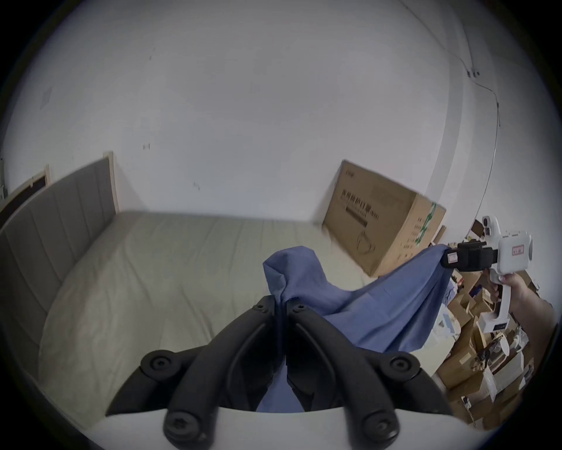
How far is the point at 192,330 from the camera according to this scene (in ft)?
1.229

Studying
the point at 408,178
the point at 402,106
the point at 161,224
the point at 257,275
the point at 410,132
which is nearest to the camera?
the point at 257,275

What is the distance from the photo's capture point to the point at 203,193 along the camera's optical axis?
92.9cm

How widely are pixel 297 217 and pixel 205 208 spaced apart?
638 mm

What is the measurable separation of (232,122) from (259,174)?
0.350 metres

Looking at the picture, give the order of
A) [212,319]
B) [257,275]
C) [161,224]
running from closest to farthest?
[212,319] < [257,275] < [161,224]

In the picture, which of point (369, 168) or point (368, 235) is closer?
point (368, 235)

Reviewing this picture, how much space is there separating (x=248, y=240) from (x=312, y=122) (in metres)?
0.791

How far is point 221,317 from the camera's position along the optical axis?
0.446m

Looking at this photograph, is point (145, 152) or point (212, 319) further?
point (145, 152)

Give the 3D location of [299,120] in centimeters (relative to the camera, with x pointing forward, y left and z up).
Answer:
(85.6, -10.5, 62.2)

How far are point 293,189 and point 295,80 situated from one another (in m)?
0.699

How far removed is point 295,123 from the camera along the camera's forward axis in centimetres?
86.0

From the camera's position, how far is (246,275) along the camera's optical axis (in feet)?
2.076

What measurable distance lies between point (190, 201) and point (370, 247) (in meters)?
1.083

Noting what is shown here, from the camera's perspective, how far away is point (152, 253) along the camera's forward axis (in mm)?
571

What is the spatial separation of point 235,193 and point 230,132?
372 mm

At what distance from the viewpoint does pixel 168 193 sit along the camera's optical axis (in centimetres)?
85.6

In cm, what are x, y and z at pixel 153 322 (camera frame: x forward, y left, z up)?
(34.3, 38.0, -29.0)

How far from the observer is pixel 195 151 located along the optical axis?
793 mm

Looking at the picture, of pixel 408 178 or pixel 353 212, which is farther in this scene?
pixel 408 178

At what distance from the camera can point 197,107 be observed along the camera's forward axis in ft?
2.188

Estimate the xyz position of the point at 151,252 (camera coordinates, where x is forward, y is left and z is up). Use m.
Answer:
(0.576, 0.565, -0.116)
